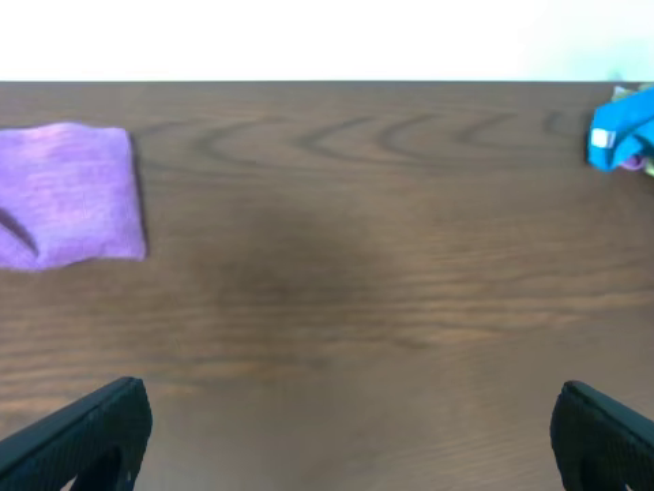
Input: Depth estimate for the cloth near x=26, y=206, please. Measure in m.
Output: About 0.350 meters.
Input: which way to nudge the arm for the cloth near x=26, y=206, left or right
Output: Left.
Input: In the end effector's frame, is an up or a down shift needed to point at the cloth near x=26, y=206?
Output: Down.
